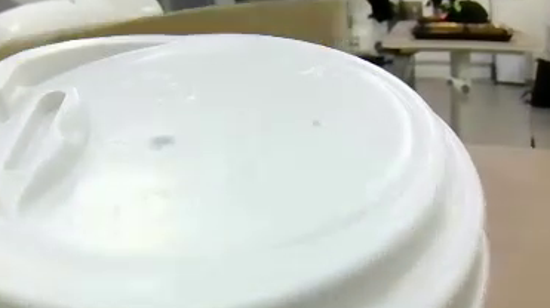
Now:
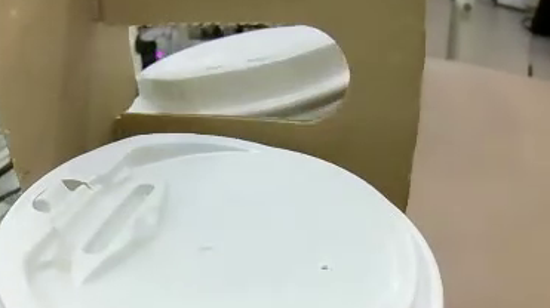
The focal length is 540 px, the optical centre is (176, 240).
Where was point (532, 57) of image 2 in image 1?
[535, 129]
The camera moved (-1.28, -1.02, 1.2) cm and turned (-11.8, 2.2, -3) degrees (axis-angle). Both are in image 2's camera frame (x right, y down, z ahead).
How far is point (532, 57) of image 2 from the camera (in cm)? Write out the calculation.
Match in image 1: (535, 129)
Lens distortion: too large to triangulate
Estimated depth: about 327.1 cm
